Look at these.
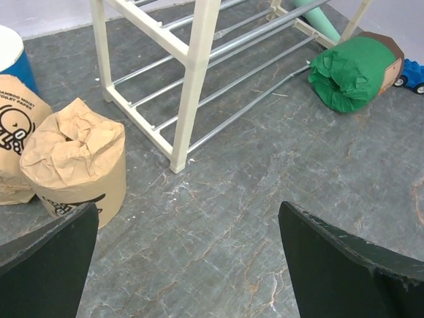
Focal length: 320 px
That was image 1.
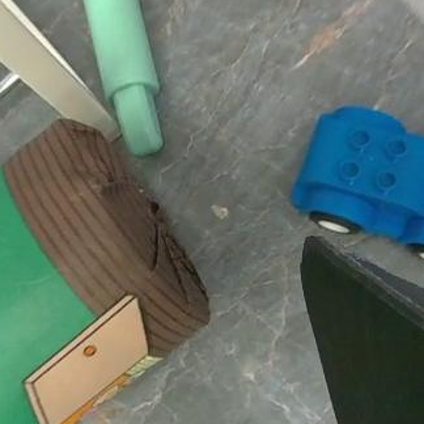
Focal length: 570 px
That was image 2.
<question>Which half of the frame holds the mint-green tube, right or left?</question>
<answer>left</answer>
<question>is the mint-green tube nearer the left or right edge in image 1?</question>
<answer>right</answer>
